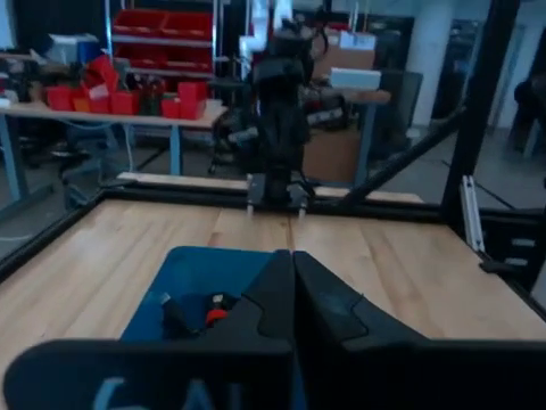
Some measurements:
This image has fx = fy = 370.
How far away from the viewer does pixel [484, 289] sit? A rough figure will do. 0.6 metres
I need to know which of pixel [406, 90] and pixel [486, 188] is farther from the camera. pixel [486, 188]
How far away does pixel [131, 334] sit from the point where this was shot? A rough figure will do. 0.3 metres
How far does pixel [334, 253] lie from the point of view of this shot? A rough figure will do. 0.6 metres
